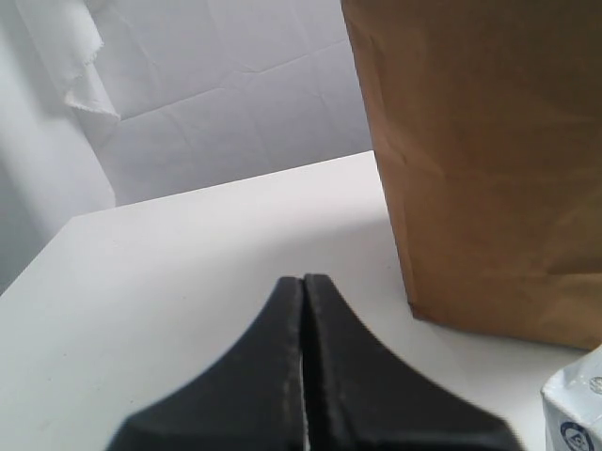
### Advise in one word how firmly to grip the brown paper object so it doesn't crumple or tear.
Gently

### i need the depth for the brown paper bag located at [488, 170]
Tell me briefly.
10.0 in.

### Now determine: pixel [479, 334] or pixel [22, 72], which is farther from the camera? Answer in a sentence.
My answer is pixel [22, 72].

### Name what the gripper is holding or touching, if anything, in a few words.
Nothing

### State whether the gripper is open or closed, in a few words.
It looks closed

